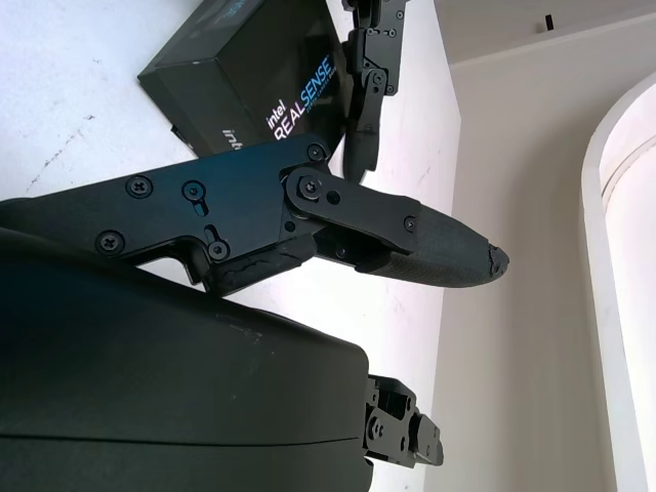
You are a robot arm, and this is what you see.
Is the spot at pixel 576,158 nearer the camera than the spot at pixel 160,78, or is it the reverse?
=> The spot at pixel 160,78, it seems.
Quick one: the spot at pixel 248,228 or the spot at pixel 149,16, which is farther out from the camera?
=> The spot at pixel 149,16 is the farther one.
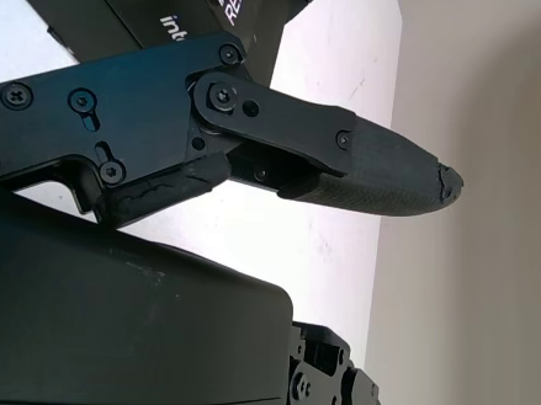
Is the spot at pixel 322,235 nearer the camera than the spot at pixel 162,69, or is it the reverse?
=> The spot at pixel 162,69, it seems.
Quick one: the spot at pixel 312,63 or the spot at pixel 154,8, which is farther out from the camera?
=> The spot at pixel 312,63 is the farther one.
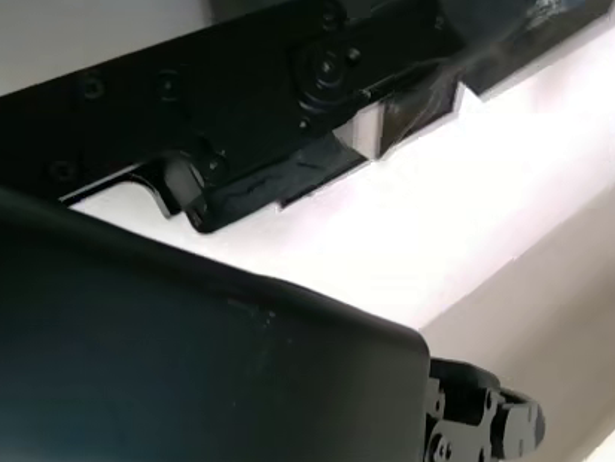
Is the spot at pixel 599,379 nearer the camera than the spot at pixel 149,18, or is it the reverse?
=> The spot at pixel 149,18, it seems.
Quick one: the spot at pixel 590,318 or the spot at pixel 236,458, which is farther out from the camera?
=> The spot at pixel 590,318 is the farther one.
